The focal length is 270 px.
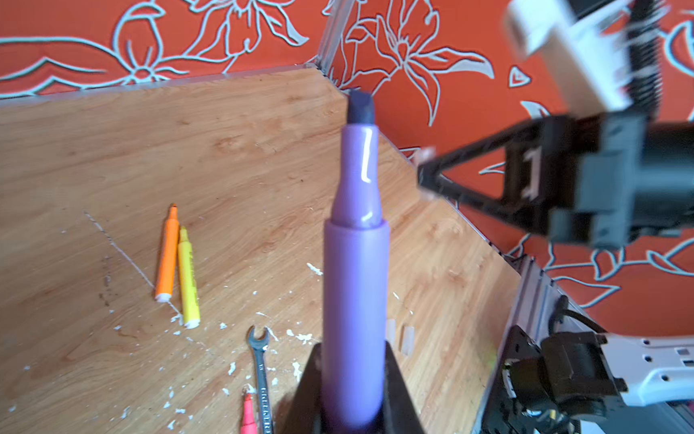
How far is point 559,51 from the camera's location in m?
0.152

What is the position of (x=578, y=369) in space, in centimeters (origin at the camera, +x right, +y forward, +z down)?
(28.8, 34.8, 17.7)

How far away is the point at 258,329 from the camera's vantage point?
1.116 feet

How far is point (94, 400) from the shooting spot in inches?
10.03

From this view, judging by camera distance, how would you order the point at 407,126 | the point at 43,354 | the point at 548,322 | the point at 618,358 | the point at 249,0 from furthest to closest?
the point at 407,126 > the point at 548,322 > the point at 249,0 > the point at 618,358 > the point at 43,354

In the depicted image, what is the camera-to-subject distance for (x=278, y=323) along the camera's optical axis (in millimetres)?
353

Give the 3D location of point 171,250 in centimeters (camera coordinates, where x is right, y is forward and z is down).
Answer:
(-21.4, 33.2, 3.8)

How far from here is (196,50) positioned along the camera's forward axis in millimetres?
508

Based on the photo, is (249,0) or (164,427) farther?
(249,0)

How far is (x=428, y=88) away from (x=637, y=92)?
55.3 cm

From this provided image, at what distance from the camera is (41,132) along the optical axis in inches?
13.81

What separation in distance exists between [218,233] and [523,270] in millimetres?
642

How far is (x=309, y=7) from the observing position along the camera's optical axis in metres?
0.620

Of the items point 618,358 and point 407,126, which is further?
point 407,126

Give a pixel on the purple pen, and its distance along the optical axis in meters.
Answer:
(356, 262), 0.056 meters

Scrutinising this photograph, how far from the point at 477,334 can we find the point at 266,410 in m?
0.351

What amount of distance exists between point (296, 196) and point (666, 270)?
70.9 centimetres

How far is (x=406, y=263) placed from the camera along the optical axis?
0.492m
